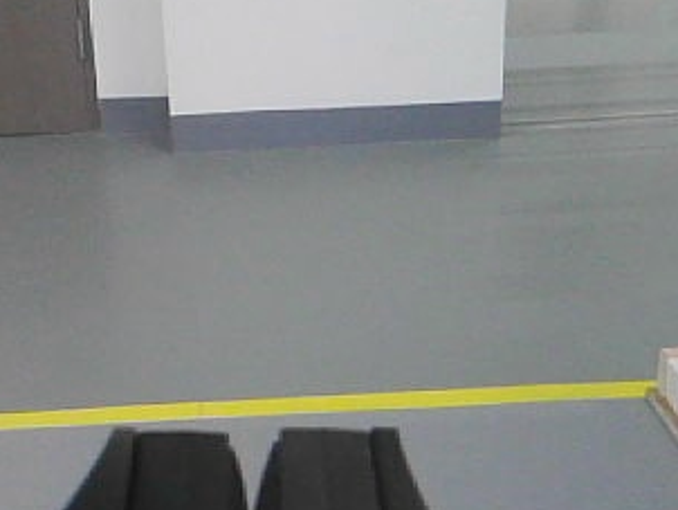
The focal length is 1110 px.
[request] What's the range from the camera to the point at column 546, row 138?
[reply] 125.5 in.
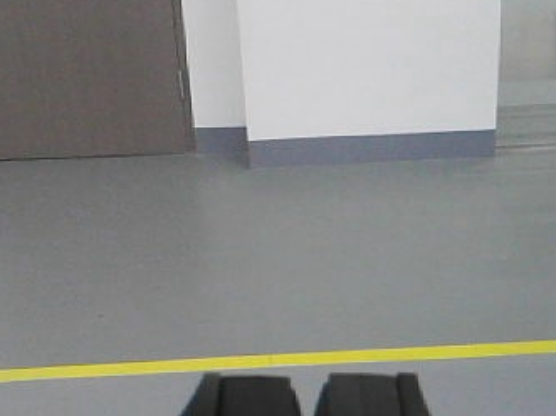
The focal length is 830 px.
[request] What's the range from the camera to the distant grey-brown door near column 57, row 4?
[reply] 127.0 in.
